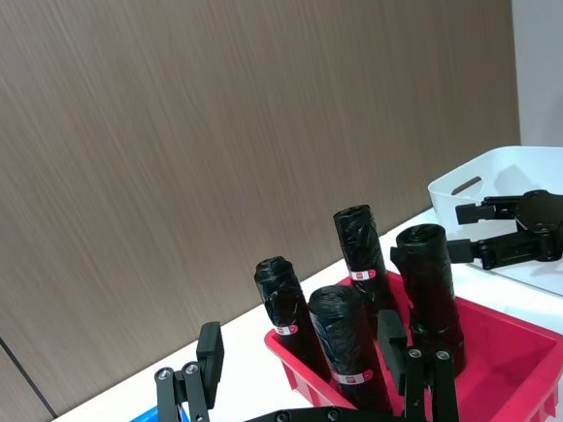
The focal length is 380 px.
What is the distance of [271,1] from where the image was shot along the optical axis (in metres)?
0.54

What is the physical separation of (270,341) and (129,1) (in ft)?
1.45

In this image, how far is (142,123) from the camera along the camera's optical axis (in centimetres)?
49.9

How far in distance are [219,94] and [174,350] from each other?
38.5 centimetres

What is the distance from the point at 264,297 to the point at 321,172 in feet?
0.97

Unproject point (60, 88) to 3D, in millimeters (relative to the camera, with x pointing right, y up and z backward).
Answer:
(-264, 146, -452)

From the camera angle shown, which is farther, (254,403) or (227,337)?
(227,337)

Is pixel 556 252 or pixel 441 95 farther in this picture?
pixel 441 95

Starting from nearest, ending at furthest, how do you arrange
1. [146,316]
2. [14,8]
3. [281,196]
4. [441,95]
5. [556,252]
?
[556,252] → [14,8] → [146,316] → [281,196] → [441,95]

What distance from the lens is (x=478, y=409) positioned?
1.158ft

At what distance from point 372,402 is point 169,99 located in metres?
0.43

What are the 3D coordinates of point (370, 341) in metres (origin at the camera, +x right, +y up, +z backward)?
(0.074, -0.109, -0.320)

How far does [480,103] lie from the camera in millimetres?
758

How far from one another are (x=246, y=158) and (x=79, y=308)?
30.7 cm

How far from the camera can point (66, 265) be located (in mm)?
493

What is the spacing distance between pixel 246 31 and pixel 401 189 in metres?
0.40

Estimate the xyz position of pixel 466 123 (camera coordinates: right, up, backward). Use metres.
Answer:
(0.369, 0.174, -0.753)

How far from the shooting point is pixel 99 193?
49.4 centimetres

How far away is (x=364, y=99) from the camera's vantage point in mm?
640

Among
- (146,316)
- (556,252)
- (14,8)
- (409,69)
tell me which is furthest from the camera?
(409,69)

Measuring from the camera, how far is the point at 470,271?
54.3 centimetres

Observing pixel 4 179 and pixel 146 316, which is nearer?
pixel 4 179

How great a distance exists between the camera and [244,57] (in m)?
0.54
